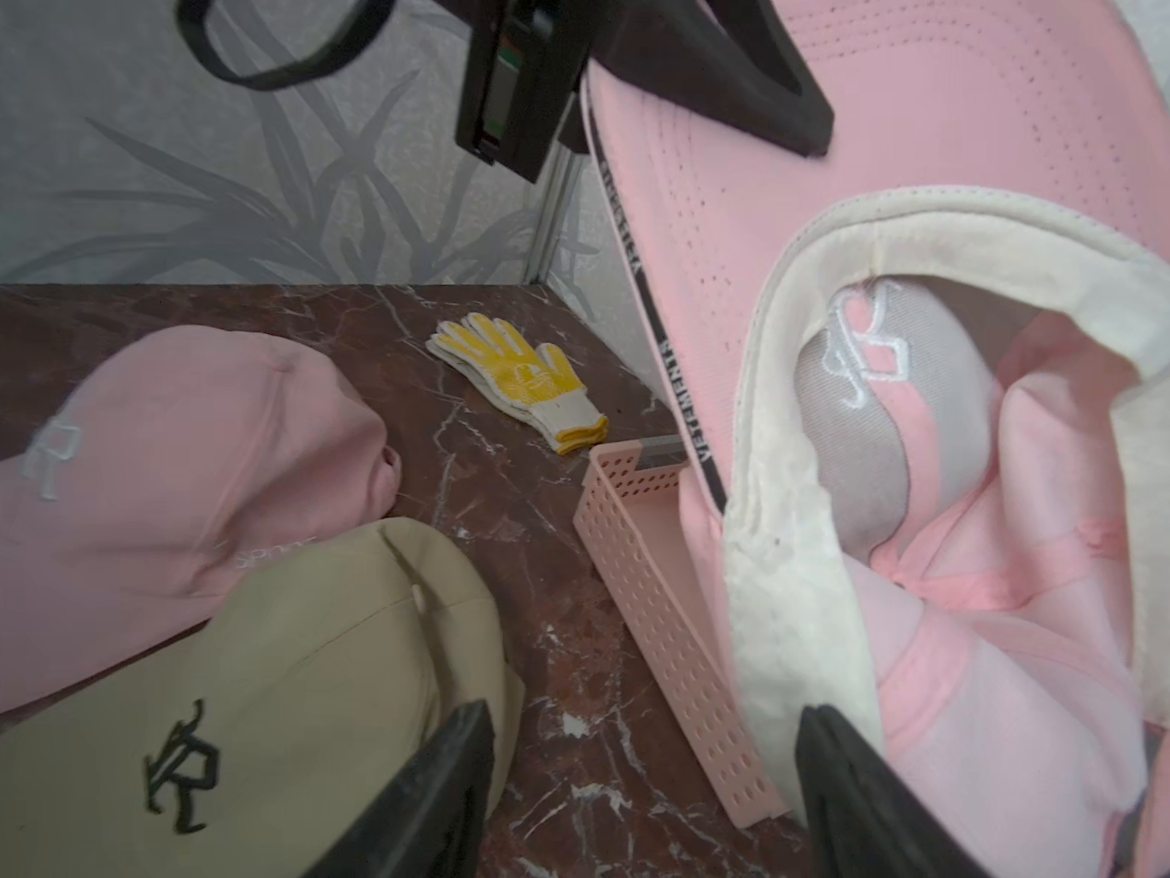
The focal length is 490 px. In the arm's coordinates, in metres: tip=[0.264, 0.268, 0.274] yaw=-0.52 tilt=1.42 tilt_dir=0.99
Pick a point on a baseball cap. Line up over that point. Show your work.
Baseball cap: pixel (945, 229)
Where the gripper would land: below the picture
Gap right in the picture ≈ 0.070 m
Gap up in the picture ≈ 0.123 m
Picture right, in the arm's axes = (cos(yaw), sin(yaw)) = (cos(-0.52), sin(-0.52)) = (0.868, -0.497)
Picture up, in the arm's axes = (-sin(yaw), cos(yaw)) = (0.497, 0.868)
Move = gap right × picture right + gap up × picture up = 0.070 × (0.868, -0.497) + 0.123 × (0.497, 0.868) = (0.122, 0.072) m
Goal = tip + move = (0.264, 0.268) + (0.122, 0.072) = (0.386, 0.340) m
Distance to move = √(0.122² + 0.072²) = 0.142 m
Lined up before the move (within 0.02 m)? 0.142 ≥ 0.02, so no
